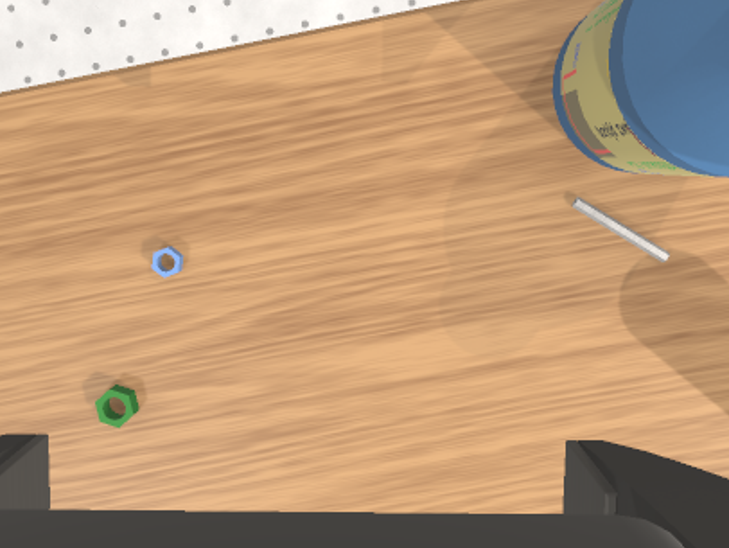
1. Quick one: depth of the spot at pixel <331, 4> in mm?
approx. 893 millimeters
2. Quick one: depth of the nut at <158, 261> in mm?
approx. 285 millimeters
3. Quick one: depth of the bottle at <711, 56> in mm?
approx. 165 millimeters
4. Quick one: depth of the spot at pixel <0, 399> in mm?
approx. 298 millimeters
5. Quick one: depth of the spot at pixel <600, 336> in mm?
approx. 283 millimeters
6. Quick one: depth of the spot at pixel <210, 218> in mm?
approx. 284 millimeters
7. depth from camera for the spot at pixel <306, 486>
In mm, please.
approx. 297 millimeters
8. Give me the range from the camera to the spot at pixel <225, 464>. In mm, please.
approx. 297 millimeters
